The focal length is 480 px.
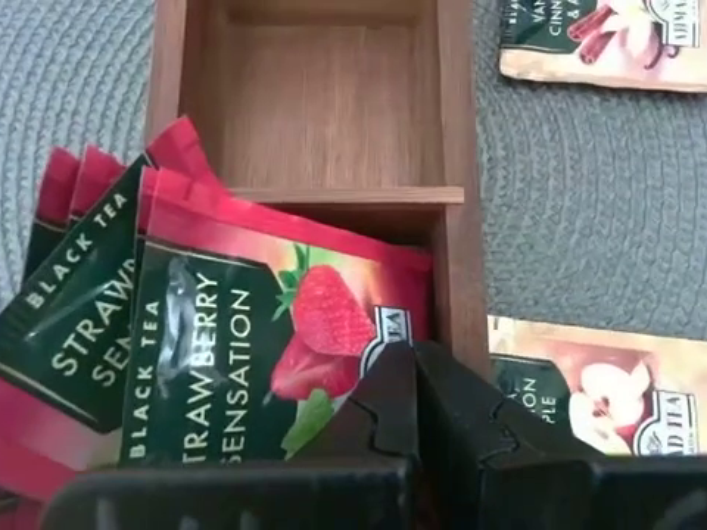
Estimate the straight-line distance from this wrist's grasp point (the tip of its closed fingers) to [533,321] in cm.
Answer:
5.7

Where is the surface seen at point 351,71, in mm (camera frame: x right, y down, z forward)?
(-1, -64, 158)

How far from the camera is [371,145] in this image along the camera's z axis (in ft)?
0.501

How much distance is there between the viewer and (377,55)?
159 mm

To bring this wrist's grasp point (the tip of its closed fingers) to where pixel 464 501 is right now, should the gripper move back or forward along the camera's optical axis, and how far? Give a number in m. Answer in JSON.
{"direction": "back", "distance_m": 0.044}

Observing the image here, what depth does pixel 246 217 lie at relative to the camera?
103 mm

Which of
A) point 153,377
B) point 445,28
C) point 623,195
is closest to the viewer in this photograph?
point 153,377

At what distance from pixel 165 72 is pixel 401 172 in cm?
7.1

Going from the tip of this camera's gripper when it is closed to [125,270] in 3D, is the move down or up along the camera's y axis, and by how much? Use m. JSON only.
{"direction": "up", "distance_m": 0.019}

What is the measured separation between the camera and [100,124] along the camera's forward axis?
16.5cm

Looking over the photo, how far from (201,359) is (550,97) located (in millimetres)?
140

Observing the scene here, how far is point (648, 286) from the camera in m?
0.148

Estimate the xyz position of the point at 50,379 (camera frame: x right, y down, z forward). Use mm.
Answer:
(-58, 22, 91)

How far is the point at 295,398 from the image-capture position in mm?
98

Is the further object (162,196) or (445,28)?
(445,28)

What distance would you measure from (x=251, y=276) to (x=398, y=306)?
34 millimetres

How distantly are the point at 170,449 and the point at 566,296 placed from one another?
0.392ft

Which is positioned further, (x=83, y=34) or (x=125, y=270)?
(x=83, y=34)

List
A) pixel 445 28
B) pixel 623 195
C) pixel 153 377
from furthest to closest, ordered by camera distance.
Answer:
pixel 623 195 > pixel 445 28 > pixel 153 377

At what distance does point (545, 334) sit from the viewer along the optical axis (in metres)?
0.145

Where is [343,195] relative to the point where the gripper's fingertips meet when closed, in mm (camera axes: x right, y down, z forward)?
(-14, -37, 5)

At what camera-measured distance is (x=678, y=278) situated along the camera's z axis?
14.8 cm

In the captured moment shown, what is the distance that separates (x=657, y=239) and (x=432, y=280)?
87 millimetres

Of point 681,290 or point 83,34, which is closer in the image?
point 681,290

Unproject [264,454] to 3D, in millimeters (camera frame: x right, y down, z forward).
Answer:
(-18, 37, 94)

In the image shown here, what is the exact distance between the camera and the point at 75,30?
0.567ft

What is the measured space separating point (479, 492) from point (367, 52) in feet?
0.465
